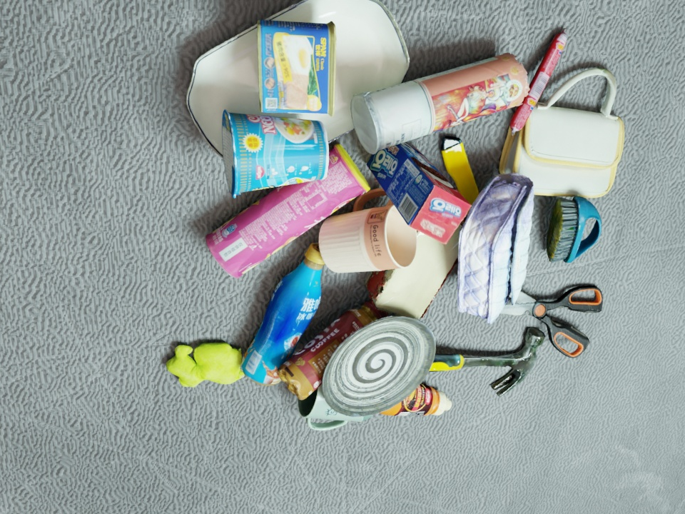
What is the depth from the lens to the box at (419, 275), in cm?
92.6
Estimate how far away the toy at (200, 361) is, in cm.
94.3
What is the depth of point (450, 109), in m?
0.766
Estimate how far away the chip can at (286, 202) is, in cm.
84.3
